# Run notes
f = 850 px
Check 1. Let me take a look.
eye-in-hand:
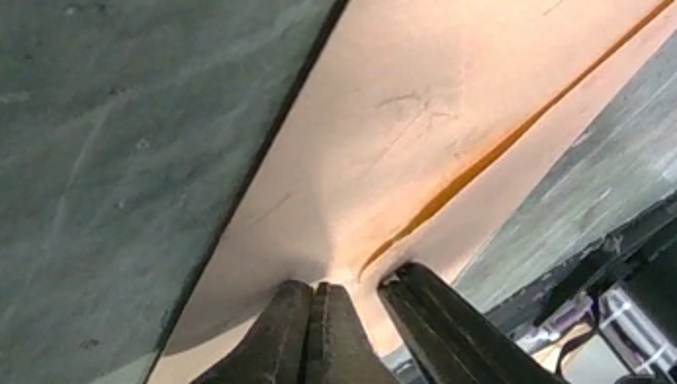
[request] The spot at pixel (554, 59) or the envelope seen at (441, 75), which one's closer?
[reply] The envelope seen at (441, 75)
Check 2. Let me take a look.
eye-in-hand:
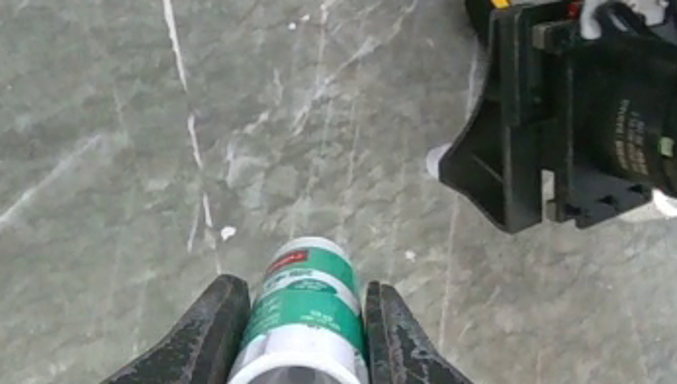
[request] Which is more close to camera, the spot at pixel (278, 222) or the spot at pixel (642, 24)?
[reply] The spot at pixel (642, 24)
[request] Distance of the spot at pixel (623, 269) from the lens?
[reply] Approx. 57.2 centimetres
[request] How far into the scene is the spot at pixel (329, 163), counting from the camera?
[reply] Approx. 47.0 centimetres
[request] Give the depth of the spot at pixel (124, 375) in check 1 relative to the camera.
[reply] Approx. 13.3 centimetres
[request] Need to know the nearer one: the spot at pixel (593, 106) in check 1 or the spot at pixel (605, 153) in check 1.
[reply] The spot at pixel (593, 106) in check 1
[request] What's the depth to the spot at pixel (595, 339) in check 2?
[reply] Approx. 55.0 centimetres
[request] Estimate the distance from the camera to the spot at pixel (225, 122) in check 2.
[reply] Approx. 44.3 centimetres
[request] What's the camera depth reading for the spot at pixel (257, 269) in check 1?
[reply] Approx. 13.1 centimetres
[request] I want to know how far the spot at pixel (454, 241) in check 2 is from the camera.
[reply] Approx. 50.5 centimetres
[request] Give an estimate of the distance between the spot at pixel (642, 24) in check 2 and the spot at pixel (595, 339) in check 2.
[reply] Approx. 26.4 centimetres
